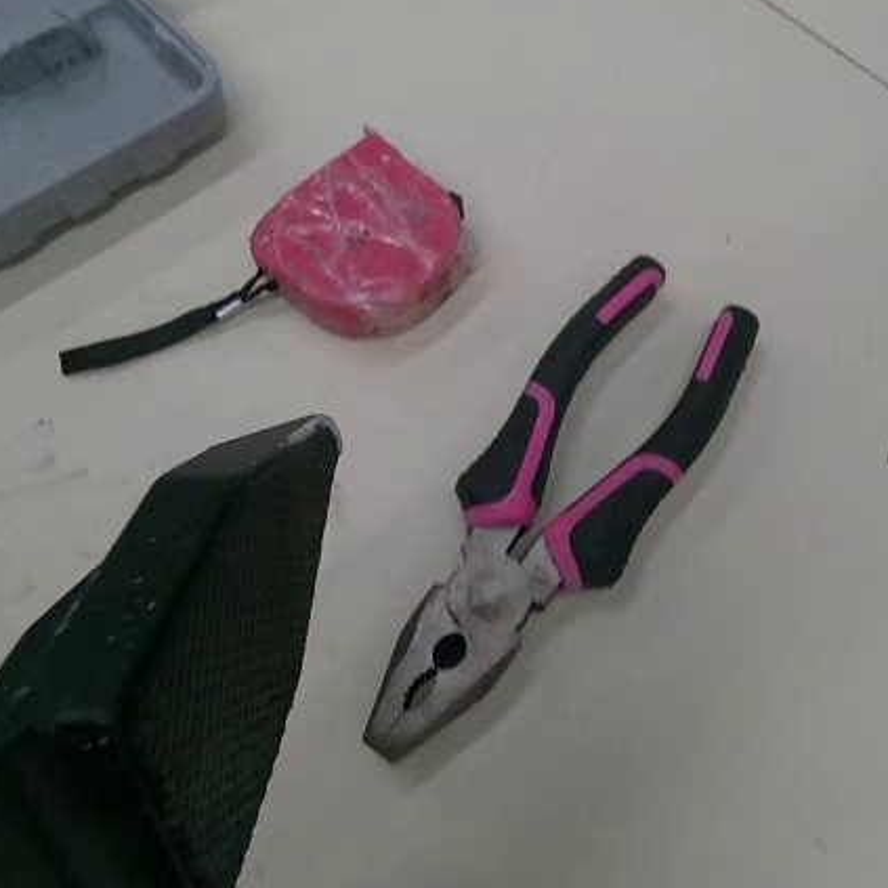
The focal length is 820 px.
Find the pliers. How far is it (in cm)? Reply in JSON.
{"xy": [458, 641], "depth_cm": 19.6}
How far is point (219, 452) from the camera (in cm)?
8.4
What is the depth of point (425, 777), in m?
0.194
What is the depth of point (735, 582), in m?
0.217
